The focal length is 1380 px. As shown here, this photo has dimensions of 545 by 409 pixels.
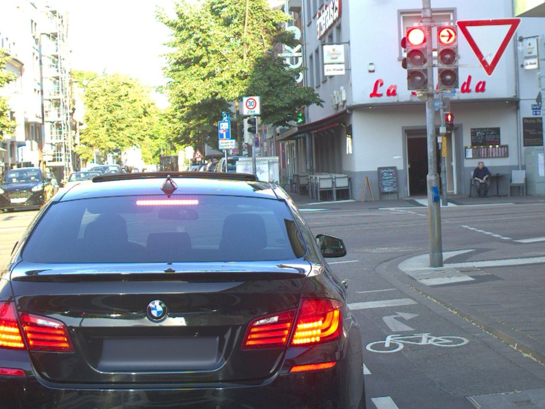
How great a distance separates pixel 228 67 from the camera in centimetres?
5054

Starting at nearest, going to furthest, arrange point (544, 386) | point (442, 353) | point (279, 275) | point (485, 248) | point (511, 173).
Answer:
point (279, 275), point (544, 386), point (442, 353), point (485, 248), point (511, 173)

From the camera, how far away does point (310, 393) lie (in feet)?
18.7

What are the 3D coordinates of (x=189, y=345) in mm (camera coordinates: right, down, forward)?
(-346, 584, 5772)

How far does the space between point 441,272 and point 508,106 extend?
101 ft

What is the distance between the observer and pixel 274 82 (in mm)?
49605

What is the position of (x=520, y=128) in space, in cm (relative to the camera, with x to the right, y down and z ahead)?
(844, -256, 4709)

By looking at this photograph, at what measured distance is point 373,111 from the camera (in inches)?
1847

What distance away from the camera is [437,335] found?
11731 mm

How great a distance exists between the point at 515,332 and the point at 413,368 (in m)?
1.53

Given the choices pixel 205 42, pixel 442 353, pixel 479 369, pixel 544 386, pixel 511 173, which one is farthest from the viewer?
pixel 205 42

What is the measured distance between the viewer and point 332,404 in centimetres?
573

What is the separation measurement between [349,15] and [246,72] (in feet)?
13.9

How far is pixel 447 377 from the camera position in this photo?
9529mm

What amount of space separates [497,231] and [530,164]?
22.3 meters

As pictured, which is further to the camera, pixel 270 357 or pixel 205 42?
pixel 205 42

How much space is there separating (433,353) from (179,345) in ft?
17.0

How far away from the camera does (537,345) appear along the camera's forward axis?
34.5 ft

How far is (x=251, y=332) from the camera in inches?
223

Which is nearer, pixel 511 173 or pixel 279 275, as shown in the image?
pixel 279 275

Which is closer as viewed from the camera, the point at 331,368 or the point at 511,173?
the point at 331,368

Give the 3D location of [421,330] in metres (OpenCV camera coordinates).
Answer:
(1.29, 1.08, 11.99)

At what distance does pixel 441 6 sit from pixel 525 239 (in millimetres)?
24864
